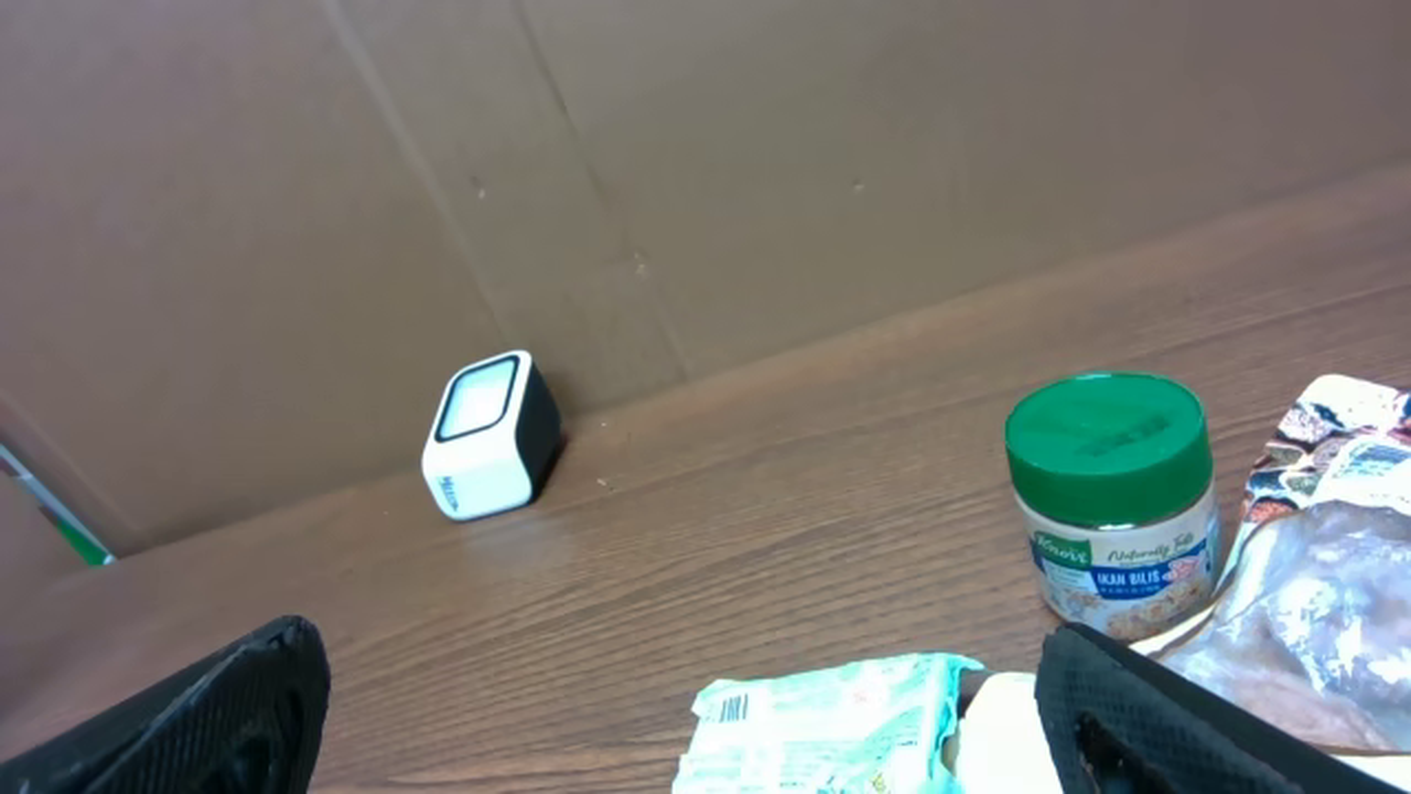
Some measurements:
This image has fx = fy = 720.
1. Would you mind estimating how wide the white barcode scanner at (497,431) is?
12.1 cm
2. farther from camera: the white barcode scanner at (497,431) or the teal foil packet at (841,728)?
the white barcode scanner
